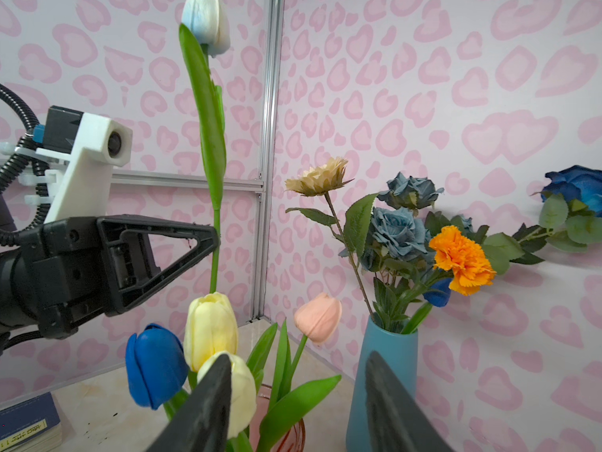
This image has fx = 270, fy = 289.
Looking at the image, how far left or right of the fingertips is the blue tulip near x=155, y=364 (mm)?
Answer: left by 84 millimeters
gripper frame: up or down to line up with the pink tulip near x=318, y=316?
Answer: down
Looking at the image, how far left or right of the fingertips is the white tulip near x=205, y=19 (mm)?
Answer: left by 61 millimeters
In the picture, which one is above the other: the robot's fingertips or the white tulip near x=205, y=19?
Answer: the white tulip near x=205, y=19
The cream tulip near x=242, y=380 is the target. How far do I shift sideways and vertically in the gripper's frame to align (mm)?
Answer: left by 26 millimeters / down by 41 millimeters
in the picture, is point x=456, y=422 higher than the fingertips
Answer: no
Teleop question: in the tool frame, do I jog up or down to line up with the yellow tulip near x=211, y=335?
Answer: down
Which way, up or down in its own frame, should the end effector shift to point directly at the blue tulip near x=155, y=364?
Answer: down
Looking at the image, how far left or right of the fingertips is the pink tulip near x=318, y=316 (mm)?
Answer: right by 21 millimeters
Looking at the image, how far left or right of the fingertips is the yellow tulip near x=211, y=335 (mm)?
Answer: left by 48 millimeters
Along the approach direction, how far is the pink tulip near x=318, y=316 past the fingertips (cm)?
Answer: about 11.1 centimeters
